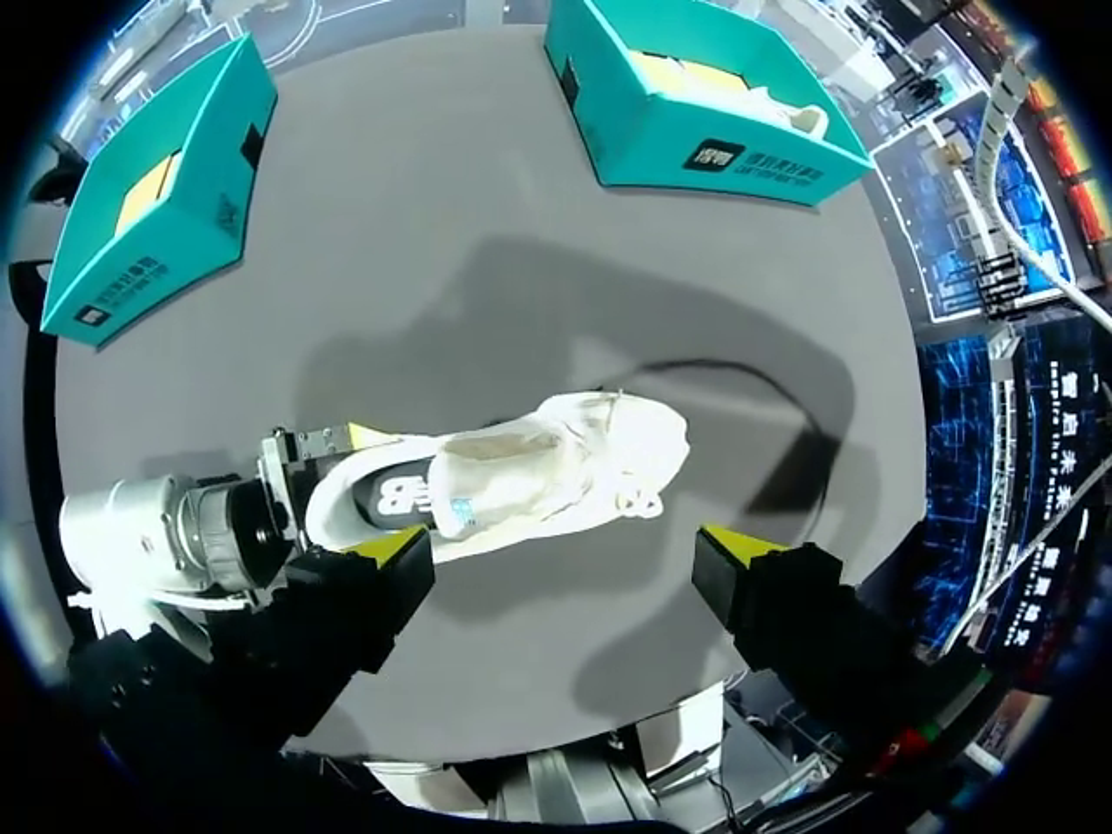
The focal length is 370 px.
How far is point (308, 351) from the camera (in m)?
0.275
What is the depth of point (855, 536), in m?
0.398
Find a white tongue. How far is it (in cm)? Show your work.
Position in the image: (496, 476)
Opposite edges: (430, 492), (567, 459)
Size in pixels = sqrt((567 - 430)**2 + (492 - 459)**2) = 141 px
Physical size ~ 9.1 cm
Distance = focal length * physical size / size in pixels = 370 * 9.1 / 141 = 23.9 cm
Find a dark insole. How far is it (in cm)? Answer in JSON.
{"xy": [391, 496], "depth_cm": 24.7}
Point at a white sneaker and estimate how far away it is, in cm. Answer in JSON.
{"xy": [588, 461], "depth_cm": 24.6}
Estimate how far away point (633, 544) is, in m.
0.326
